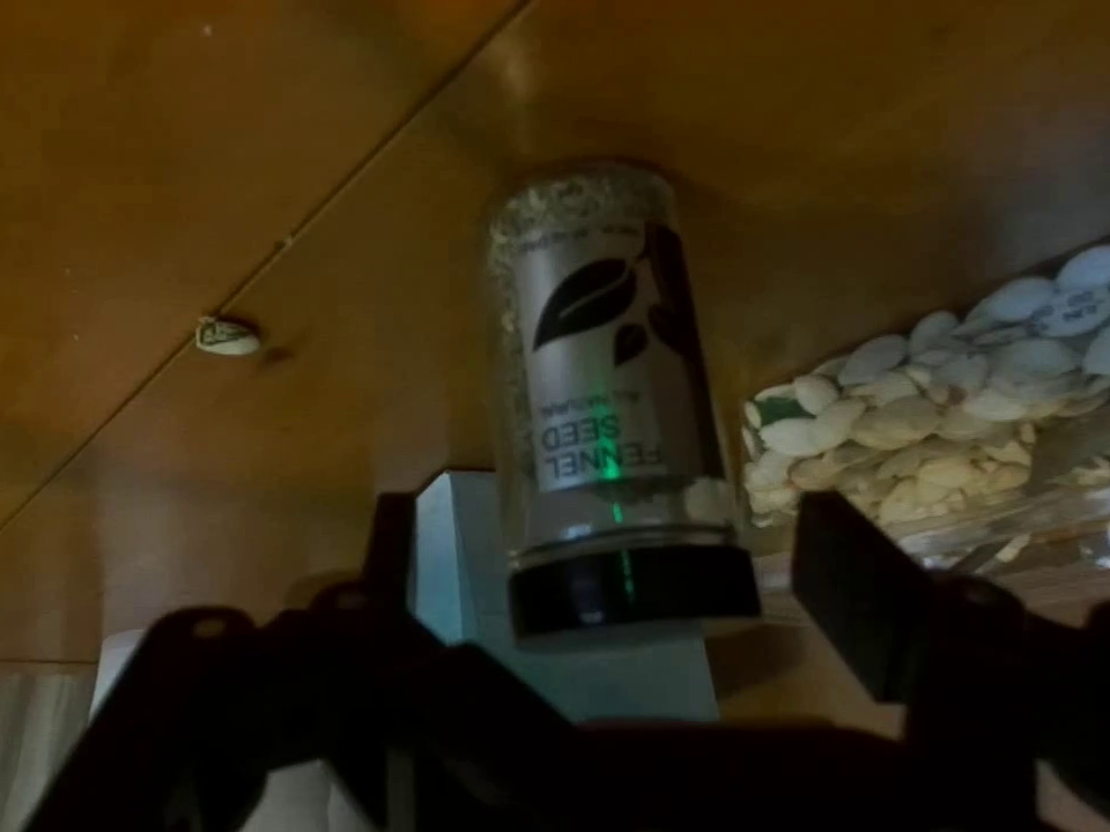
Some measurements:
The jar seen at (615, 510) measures 4 cm across.
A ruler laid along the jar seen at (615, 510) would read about 9 cm.
